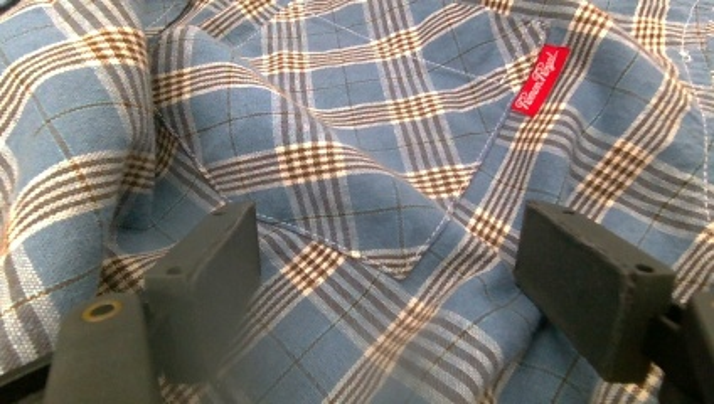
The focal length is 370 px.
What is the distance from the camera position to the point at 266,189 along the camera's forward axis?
0.430ft

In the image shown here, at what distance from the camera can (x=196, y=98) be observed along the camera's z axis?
0.462 feet

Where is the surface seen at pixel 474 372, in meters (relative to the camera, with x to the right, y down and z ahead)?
(0.033, 0.048, 0.101)

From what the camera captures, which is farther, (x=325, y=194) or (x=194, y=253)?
(x=325, y=194)

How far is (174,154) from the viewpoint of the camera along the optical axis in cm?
13.7

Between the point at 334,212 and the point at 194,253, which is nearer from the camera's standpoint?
the point at 194,253

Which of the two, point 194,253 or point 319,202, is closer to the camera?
point 194,253

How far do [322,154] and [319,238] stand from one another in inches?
1.18

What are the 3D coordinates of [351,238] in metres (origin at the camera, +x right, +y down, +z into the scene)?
(-0.002, 0.013, 0.129)

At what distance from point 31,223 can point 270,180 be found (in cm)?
7.1

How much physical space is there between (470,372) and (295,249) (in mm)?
62

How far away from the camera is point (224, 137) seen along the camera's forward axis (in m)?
0.138

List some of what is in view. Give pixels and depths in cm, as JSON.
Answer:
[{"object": "chest pocket", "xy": [371, 209], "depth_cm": 12.9}]

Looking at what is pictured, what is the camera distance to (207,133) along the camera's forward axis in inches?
5.48

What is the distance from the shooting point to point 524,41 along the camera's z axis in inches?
6.47

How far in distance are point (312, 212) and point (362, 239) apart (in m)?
0.020

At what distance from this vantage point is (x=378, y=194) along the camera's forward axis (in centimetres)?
12.8

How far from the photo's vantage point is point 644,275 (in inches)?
2.62
